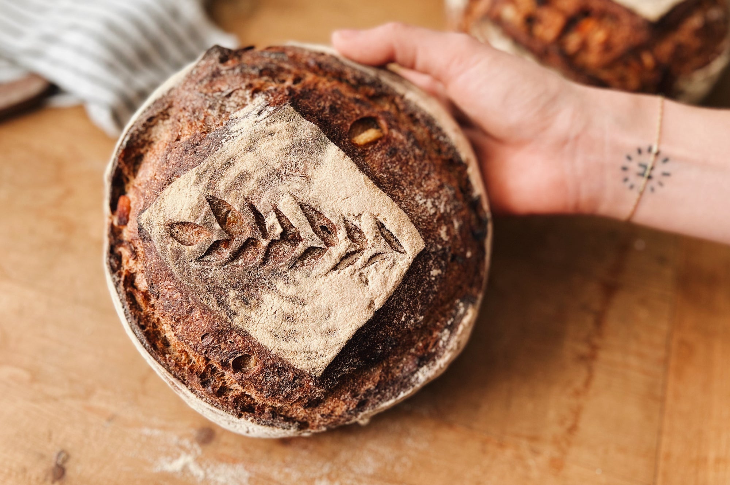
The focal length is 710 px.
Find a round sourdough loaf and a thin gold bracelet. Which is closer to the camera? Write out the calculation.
Round sourdough loaf: at (294, 237), depth ≈ 29.5 cm
Thin gold bracelet: at (652, 160), depth ≈ 36.8 cm
Comparison: 29.5 < 36.8
Closer to the camera: round sourdough loaf
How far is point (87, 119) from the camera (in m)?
0.436
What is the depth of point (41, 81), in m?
0.428
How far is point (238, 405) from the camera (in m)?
0.308
